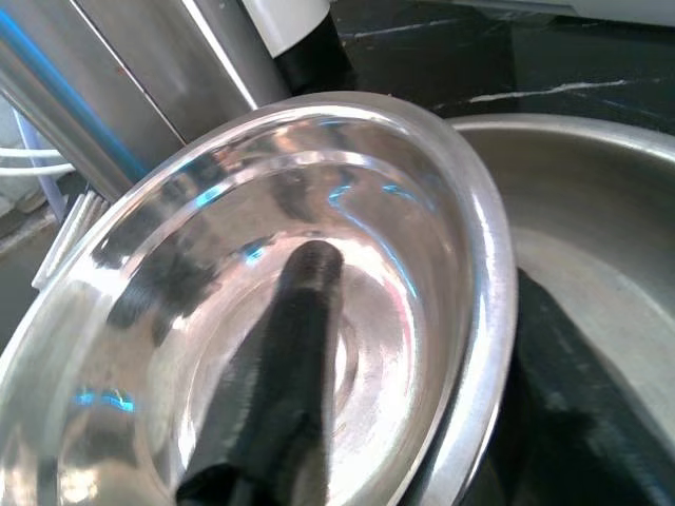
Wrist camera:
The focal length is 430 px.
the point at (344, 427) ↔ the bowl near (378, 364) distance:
1.9 centimeters.
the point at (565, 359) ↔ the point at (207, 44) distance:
16.8 centimeters.
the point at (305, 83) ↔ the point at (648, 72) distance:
21.7 centimeters.
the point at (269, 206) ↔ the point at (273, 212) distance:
0.3 centimeters.
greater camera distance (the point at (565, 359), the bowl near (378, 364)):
The bowl near (378, 364).
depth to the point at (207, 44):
16.8 centimeters.
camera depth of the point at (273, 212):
15.1 centimeters.
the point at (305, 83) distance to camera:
31.9 centimeters.
